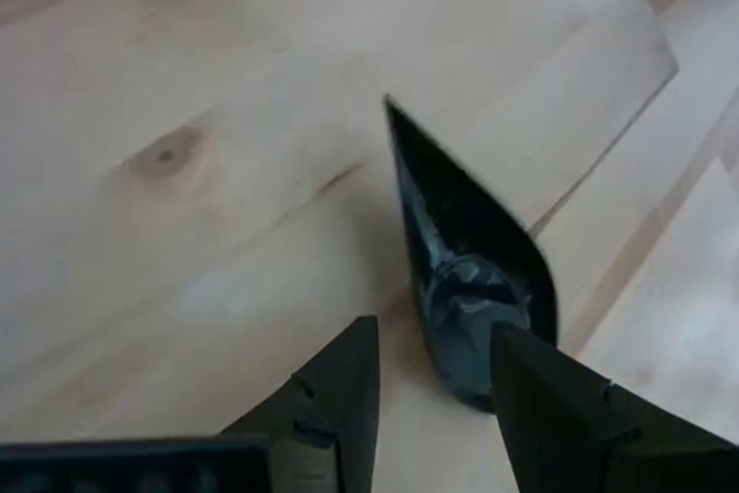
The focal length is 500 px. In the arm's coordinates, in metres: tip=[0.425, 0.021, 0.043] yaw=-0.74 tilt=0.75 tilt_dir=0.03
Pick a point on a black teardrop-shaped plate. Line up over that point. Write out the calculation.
Black teardrop-shaped plate: pixel (481, 279)
Spot straight below the gripper: (374, 338)
Gap right in the picture ≈ 0.022 m
Gap up in the picture ≈ 0.015 m
Picture right, in the arm's axes = (cos(yaw), sin(yaw)) = (cos(-0.74), sin(-0.74)) = (0.738, -0.674)
Picture up, in the arm's axes = (-sin(yaw), cos(yaw)) = (0.674, 0.738)
Move = gap right * picture right + gap up * picture up = 0.022 * (0.738, -0.674) + 0.015 * (0.674, 0.738) = (0.026, -0.004) m
New position = tip + move = (0.425, 0.021) + (0.026, -0.004) = (0.451, 0.017) m
Length of the move = sqrt(0.026^2 + (-0.004)^2) = 0.026 m
Lined up already (within 0.02 m)? 0.026 >= 0.02, so no
